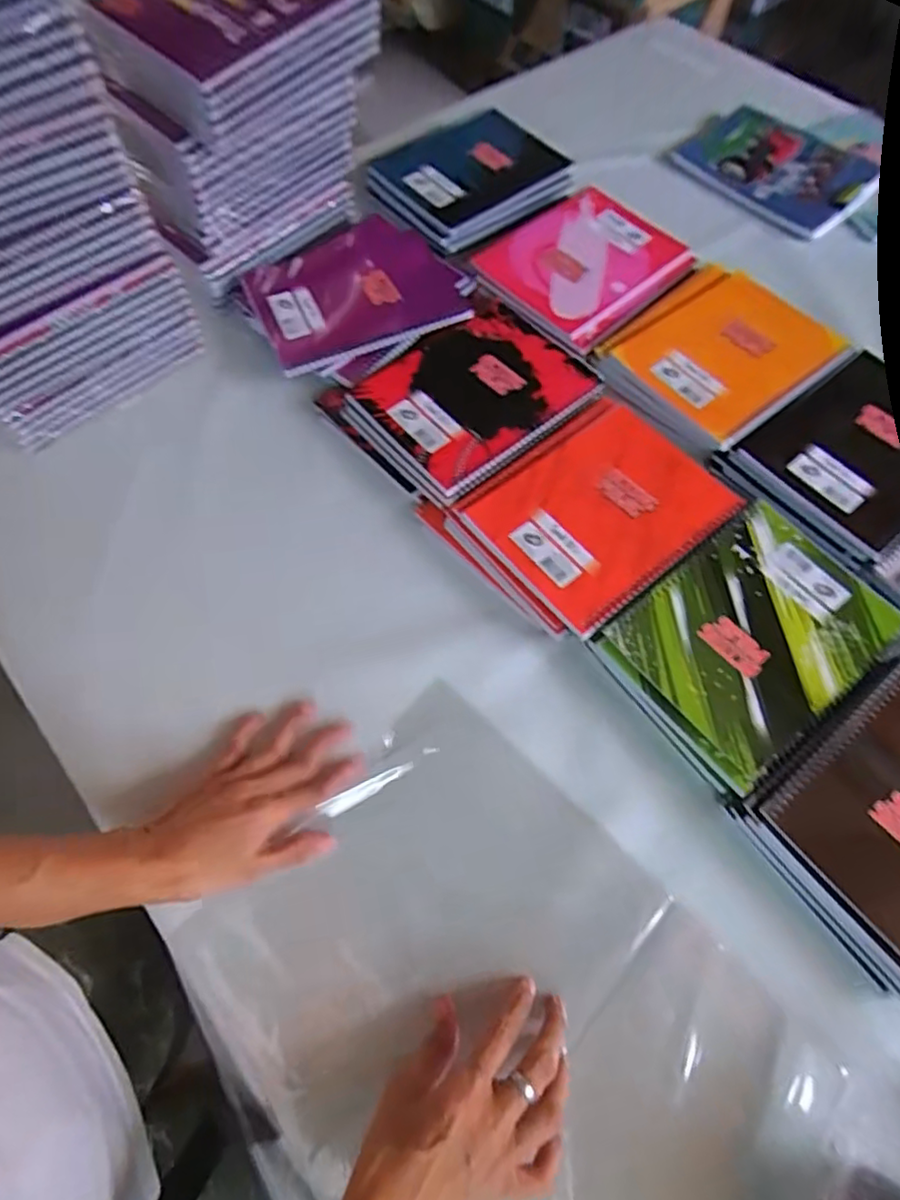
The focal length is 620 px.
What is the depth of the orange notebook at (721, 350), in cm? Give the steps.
Edges: (594, 364), (848, 345)
Real size ~ 25.7 cm
Size in the image = sqrt((848 - 594)**2 + (364 - 345)**2) = 255 px
Depth = focal length * real size / size in the image = 620 * 25.7 / 255 = 62.5 cm
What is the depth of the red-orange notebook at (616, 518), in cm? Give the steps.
Edges: (516, 580), (676, 446)
Real size ~ 18.1 cm
Size in the image = sqrt((676 - 516)**2 + (580 - 446)**2) = 209 px
Depth = focal length * real size / size in the image = 620 * 18.1 / 209 = 53.7 cm
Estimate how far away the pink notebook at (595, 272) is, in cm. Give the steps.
Edges: (519, 314), (641, 216)
Real size ~ 16.8 cm
Size in the image = sqrt((641 - 519)**2 + (314 - 216)**2) = 156 px
Depth = focal length * real size / size in the image = 620 * 16.8 / 156 = 66.8 cm
